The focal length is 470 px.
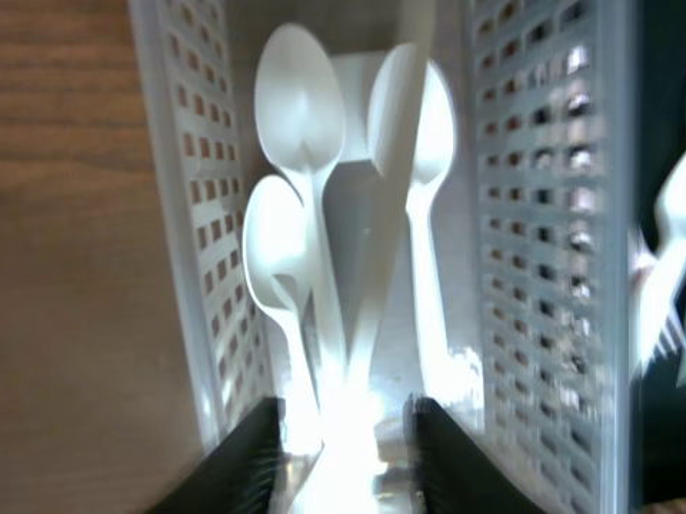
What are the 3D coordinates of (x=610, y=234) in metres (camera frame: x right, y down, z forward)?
(0.074, -0.006, 0.128)

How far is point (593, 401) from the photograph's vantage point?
0.145 meters

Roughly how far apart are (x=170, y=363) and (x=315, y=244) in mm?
90

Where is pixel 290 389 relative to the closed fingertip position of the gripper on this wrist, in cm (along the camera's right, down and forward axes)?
(-2.4, 2.9, 12.4)

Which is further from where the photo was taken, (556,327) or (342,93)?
(342,93)

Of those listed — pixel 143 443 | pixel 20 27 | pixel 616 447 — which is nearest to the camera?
pixel 616 447

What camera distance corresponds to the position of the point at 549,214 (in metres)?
0.156

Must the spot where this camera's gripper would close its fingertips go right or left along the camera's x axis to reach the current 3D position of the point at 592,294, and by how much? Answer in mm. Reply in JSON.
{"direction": "right", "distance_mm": 76}

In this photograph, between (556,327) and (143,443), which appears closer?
(556,327)

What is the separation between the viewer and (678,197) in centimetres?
21.2

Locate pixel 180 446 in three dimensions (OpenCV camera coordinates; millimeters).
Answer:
(-80, 93, 227)

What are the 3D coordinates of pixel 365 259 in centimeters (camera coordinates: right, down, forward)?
(1.0, 0.1, 21.5)

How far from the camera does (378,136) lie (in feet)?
0.667

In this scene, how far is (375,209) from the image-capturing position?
0.211 metres

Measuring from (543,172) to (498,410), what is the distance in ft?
0.395

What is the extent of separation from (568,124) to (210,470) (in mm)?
135

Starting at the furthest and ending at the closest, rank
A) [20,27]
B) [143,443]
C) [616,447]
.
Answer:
[143,443], [20,27], [616,447]

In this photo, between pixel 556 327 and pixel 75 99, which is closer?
pixel 556 327

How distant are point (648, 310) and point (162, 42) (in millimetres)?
235

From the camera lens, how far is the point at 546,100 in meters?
0.149

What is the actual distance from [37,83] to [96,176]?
4.4 cm

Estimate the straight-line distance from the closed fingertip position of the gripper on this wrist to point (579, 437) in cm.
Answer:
10.3

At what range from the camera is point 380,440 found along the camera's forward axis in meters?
0.229

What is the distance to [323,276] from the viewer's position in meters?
0.205

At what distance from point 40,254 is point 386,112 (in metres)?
0.165

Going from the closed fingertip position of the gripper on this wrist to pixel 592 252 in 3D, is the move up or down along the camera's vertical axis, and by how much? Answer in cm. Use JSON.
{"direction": "up", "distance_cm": 3.5}

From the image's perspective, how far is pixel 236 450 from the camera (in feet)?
0.236
